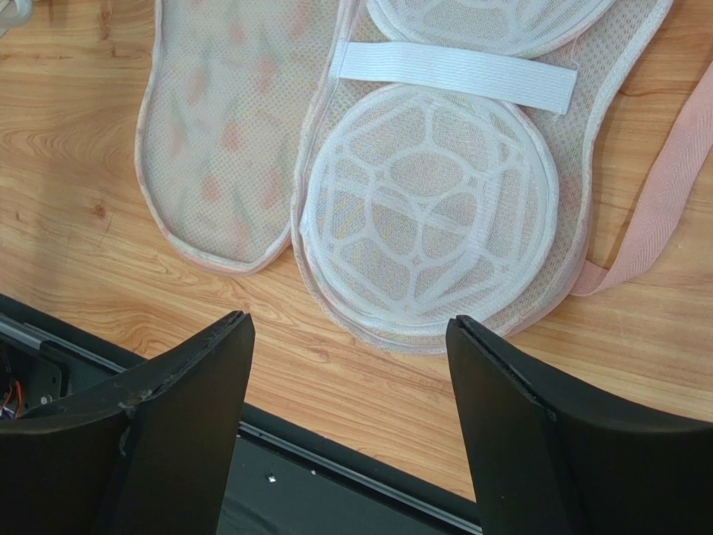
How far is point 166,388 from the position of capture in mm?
85

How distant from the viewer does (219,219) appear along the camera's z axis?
1.215 feet

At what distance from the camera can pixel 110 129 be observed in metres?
0.424

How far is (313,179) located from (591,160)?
0.518 feet

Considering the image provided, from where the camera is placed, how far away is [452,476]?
0.979 feet

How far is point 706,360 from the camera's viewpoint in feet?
0.786

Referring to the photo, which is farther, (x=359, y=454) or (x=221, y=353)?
(x=359, y=454)

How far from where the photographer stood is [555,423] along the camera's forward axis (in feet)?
0.230

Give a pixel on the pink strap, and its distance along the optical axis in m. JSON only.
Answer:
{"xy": [683, 144], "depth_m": 0.239}

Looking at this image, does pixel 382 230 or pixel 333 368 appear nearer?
pixel 382 230

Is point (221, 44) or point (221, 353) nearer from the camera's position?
point (221, 353)

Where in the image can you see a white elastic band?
[454,70]

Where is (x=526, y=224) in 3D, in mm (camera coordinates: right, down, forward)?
(93, -24, 264)

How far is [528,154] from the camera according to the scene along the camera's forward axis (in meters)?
0.259

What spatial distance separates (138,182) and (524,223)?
305 millimetres

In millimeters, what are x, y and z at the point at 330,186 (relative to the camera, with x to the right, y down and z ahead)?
(-16, -52, 304)

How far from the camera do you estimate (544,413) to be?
7.4 centimetres

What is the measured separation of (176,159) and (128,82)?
0.093 m

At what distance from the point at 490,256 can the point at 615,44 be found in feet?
0.411
